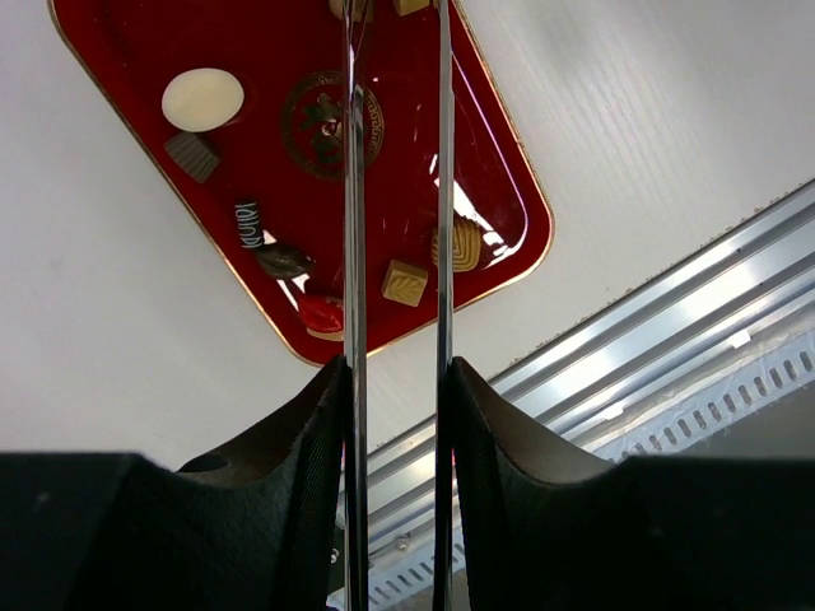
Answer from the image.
To avoid the red tray near (x=282, y=45), does the gripper go right or left? Right
Reply with right or left: which side of the tan square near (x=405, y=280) is the red tray near (x=282, y=45) on in the image? Left
On screen, must the red tray near (x=282, y=45) move down or up to reach the tan square? Down
